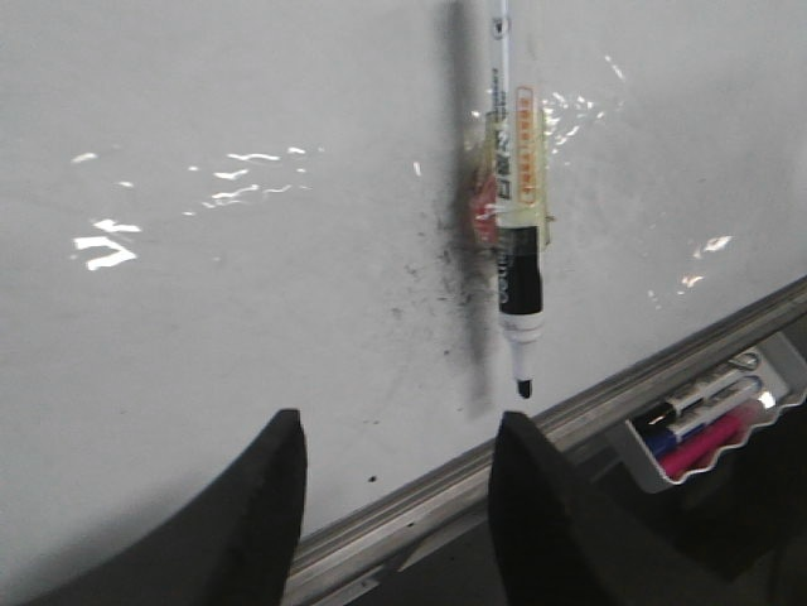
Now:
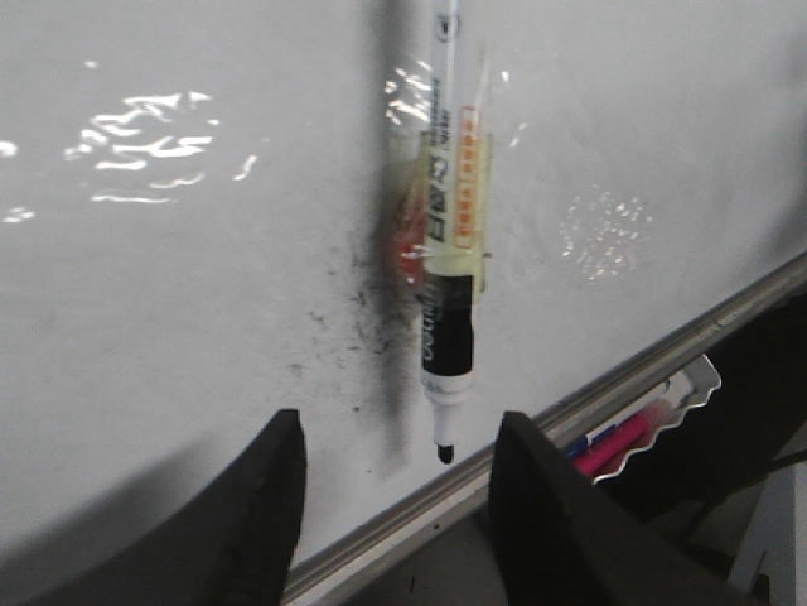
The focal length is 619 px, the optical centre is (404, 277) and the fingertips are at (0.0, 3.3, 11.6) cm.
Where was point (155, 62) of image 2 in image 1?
[286, 73]
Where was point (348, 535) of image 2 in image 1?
[446, 465]
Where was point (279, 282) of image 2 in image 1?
[381, 239]
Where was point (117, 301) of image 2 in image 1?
[266, 247]
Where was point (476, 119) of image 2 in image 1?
[529, 96]
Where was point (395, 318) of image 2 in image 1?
[475, 276]
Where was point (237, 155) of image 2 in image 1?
[346, 140]
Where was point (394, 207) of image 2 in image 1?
[468, 179]
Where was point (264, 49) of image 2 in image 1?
[362, 59]
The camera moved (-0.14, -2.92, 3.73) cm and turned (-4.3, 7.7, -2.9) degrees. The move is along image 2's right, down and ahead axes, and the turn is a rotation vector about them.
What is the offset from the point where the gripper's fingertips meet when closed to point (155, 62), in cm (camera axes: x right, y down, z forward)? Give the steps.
In image 1: (286, 73)
Lens distortion: small
Without the rotation = (286, 73) rotated by (4.3, -7.7, 2.9) degrees = (205, 3)
Parallax in y = 3 - 62 = -59 px
Pixels from centre = 3 - 277 = -274 px
Depth = (focal length · move down - pixels from centre · move ahead) / parallax = (619 · (-2.92) - (-274) · 3.73) / (-59) = (-1807.48 - (-1022.02)) / (-59) = -785.46 / (-59) = 13.3 cm
Right of the camera = (x - centre x) · depth / focal length = (155 - 404) · 13.3 / 619 = -5.4 cm
Down from the camera = (y - centre y) · depth / focal length = (62 - 277) · 13.3 / 619 = -4.6 cm
From the fingertips = (right, down, depth) - fingertips = (-5.4, -4.6, 13.3) - (0.0, 3.3, 11.6) = (-5.4, -7.9, 1.7) cm
Would the fingertips close on that exact spot? no
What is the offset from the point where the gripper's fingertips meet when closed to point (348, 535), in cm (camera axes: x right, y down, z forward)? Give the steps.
In image 1: (446, 465)
Lens distortion: small
Without the rotation = (446, 465) rotated by (4.3, -7.7, 2.9) degrees = (354, 415)
Parallax in y = 415 - 535 = -120 px
Pixels from centre = 415 - 277 = 138 px
Depth = (focal length · move down - pixels from centre · move ahead) / parallax = (619 · (-2.92) - 138 · 3.73) / (-120) = (-1807.48 - 514.74) / (-120) = -2322.22 / (-120) = 19.4 cm
Right of the camera = (x - centre x) · depth / focal length = (348 - 404) · 19.4 / 619 = -1.8 cm
Down from the camera = (y - centre y) · depth / focal length = (535 - 277) · 19.4 / 619 = 8.1 cm
From the fingertips = (right, down, depth) - fingertips = (-1.8, 8.1, 19.4) - (0.0, 3.3, 11.6) = (-1.8, 4.8, 7.8) cm
Would the fingertips close on that exact spot? no
